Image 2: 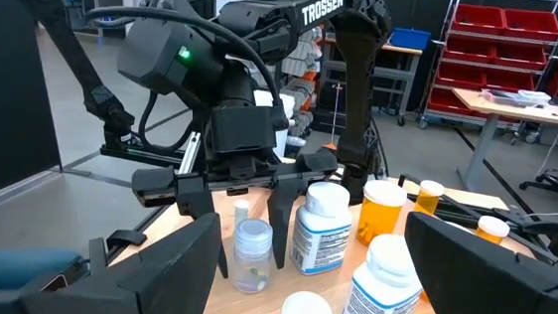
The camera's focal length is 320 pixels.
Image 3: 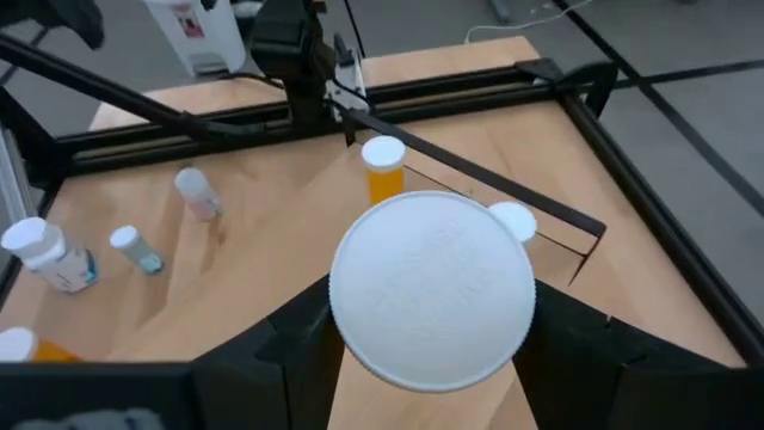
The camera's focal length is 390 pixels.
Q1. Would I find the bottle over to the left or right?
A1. Left.

